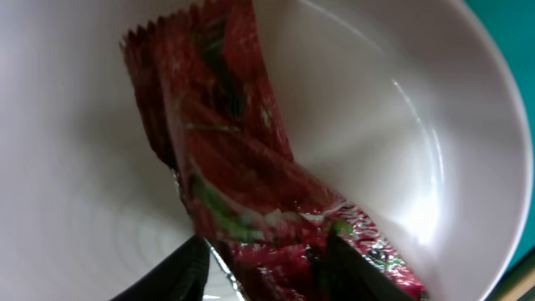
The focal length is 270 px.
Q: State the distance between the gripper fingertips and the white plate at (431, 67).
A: 3.0 inches
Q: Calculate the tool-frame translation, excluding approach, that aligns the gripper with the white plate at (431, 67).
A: 1.8 inches to the right, 2.4 inches up
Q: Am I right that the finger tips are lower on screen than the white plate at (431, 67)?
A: yes
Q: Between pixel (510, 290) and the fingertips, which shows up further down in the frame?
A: pixel (510, 290)
